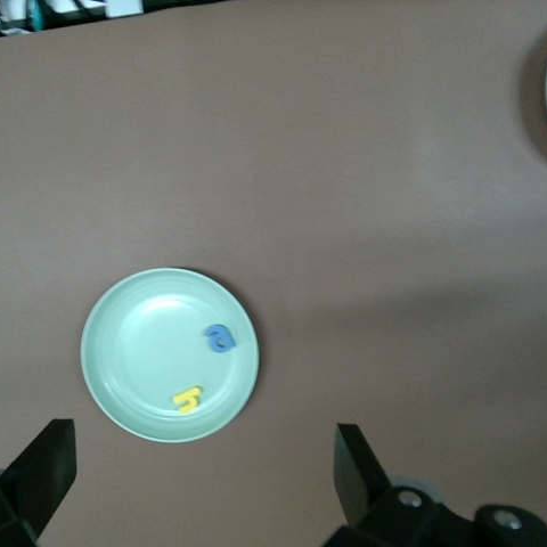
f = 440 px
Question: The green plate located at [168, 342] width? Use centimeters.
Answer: around 20.1 cm

